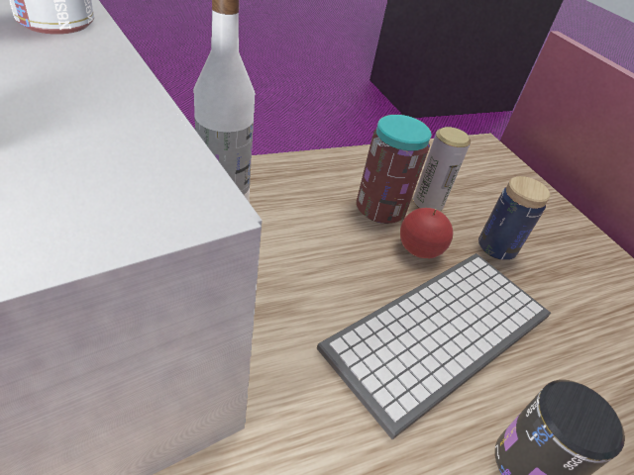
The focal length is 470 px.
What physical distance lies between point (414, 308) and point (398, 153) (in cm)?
21.2

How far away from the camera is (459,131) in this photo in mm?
720

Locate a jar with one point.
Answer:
[392, 168]

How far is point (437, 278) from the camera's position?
0.65m

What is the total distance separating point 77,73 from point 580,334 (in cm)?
65.8

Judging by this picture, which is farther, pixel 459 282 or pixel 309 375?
pixel 459 282

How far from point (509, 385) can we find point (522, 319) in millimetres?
98

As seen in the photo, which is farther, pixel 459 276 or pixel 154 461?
pixel 459 276

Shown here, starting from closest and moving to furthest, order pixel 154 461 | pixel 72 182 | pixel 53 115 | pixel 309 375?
pixel 72 182, pixel 53 115, pixel 154 461, pixel 309 375

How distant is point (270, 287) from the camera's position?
61.6 cm

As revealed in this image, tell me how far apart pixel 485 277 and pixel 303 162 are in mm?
366

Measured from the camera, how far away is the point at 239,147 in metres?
0.62

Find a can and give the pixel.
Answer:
(561, 433)

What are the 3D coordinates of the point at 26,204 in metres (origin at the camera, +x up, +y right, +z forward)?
(0.019, -0.171, 0.278)

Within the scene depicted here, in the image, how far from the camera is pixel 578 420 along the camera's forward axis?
0.41 metres

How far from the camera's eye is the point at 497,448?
48.6 centimetres

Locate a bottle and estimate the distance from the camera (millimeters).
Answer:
[226,98], 569 millimeters

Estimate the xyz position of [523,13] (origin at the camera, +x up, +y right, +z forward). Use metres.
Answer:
(1.078, 0.992, 2.271)

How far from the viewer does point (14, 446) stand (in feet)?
0.99

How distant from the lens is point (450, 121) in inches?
98.70
